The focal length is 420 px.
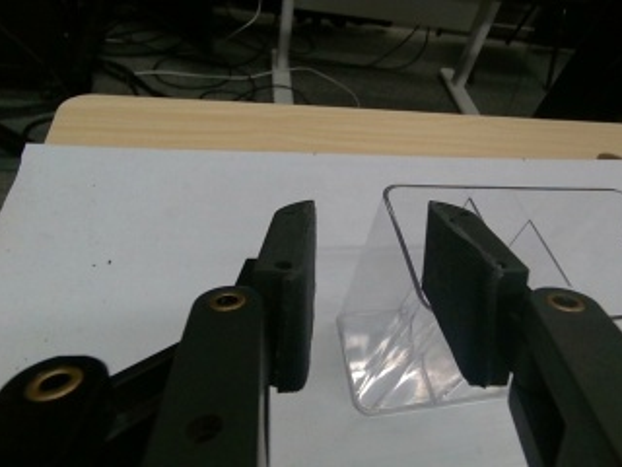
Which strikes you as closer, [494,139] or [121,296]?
[121,296]

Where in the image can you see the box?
(514, 242)

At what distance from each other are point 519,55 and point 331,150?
2.271 metres

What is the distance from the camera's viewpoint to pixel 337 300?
255 millimetres

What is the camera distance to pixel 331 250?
0.920 ft

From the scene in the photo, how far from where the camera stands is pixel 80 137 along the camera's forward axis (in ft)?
1.142

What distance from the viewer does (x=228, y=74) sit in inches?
63.86

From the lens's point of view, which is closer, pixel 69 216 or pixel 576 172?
pixel 69 216

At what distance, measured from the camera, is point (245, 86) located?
5.224 feet

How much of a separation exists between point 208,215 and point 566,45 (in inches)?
90.36

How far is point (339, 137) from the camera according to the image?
1.299 ft

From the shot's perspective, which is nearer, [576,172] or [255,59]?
[576,172]

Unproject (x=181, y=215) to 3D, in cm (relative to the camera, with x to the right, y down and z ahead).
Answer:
(-8.4, -1.2, 28.3)

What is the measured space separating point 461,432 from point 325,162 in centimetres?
21.4

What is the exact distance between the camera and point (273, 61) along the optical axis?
169.8 centimetres

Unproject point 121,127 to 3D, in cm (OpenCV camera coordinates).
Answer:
(-15.6, -8.8, 36.0)

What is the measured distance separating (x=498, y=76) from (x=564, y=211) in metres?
2.047

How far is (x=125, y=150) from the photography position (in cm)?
31.5
